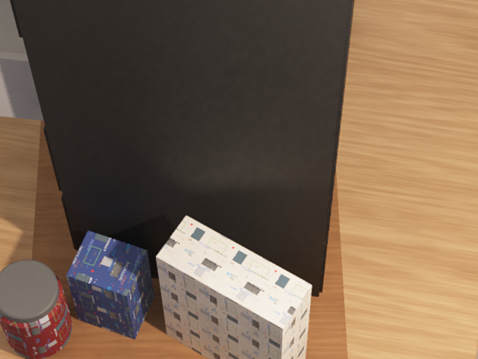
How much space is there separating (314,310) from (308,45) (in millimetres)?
521

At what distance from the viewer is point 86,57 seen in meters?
1.241

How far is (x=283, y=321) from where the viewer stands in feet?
4.533

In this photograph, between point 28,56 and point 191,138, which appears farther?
point 191,138

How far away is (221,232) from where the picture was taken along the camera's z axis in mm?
1512

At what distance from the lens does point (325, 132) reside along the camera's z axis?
1300 mm

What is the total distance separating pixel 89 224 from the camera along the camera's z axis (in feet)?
5.051

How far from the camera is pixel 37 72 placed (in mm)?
1275

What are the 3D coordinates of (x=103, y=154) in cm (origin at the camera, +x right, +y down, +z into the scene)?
(-14.2, -2.6, 139.4)

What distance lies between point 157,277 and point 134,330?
0.084m

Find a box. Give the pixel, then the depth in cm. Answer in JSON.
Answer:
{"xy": [111, 284], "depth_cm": 150.0}

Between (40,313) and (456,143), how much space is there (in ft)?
1.947

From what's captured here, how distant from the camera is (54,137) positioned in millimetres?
1378

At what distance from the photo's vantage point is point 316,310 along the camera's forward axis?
5.311 feet

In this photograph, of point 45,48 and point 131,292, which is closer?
point 45,48

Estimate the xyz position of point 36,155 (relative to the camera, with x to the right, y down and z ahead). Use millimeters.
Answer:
(-263, -32, 1734)

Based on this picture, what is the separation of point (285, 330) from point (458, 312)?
1.018 feet
